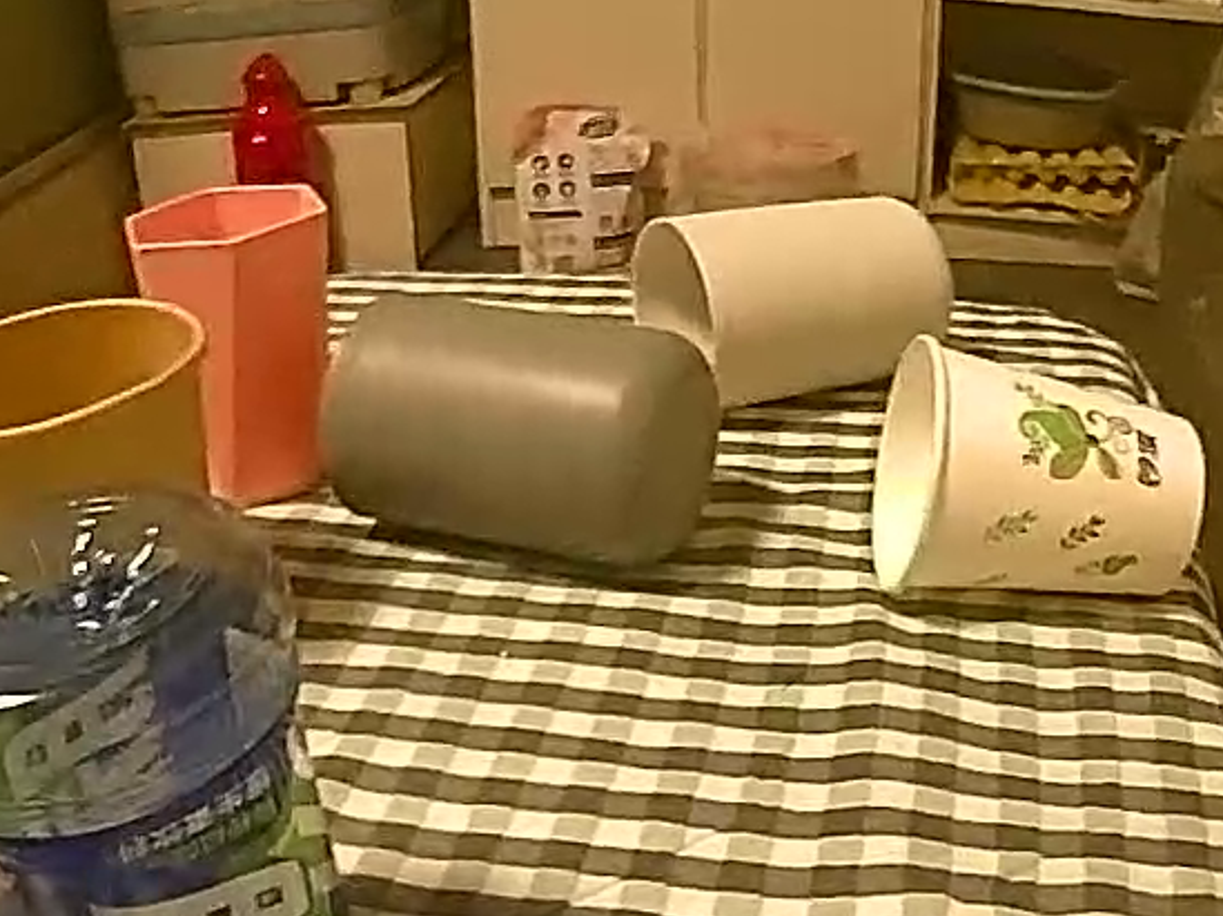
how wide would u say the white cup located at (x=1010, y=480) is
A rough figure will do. 2 inches
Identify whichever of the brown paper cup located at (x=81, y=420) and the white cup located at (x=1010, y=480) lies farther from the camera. the white cup
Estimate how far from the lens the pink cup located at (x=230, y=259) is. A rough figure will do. 15 inches
